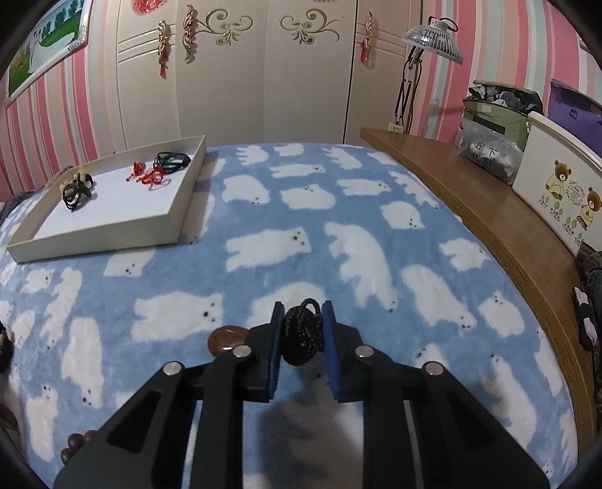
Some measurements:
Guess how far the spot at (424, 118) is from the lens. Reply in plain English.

The camera sees the spot at (424, 118) at a depth of 99.0 cm.

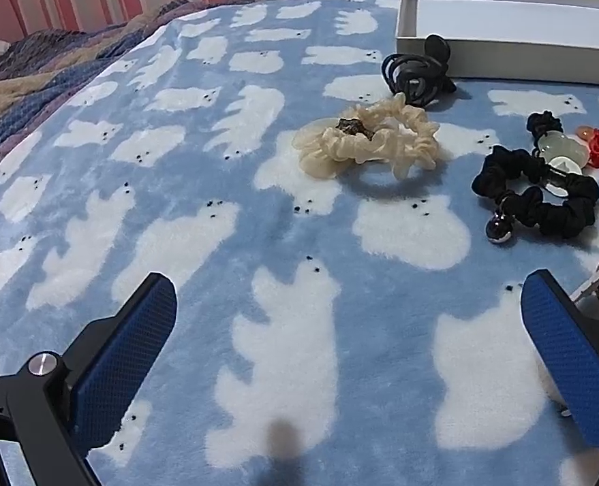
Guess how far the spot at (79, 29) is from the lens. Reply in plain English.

The camera sees the spot at (79, 29) at a depth of 205.7 cm.

